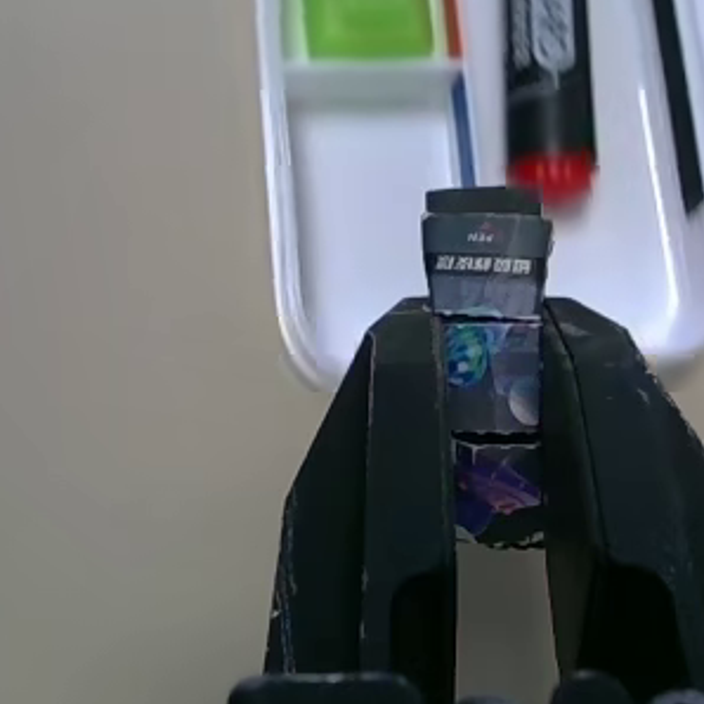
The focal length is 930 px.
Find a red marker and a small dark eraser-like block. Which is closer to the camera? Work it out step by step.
Red marker: pixel (549, 72), depth ≈ 18.4 cm
Small dark eraser-like block: pixel (490, 355), depth ≈ 11.3 cm
Comparison: 11.3 < 18.4
Answer: small dark eraser-like block
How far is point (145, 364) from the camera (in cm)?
17.1
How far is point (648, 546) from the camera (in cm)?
7.9
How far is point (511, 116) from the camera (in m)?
0.186
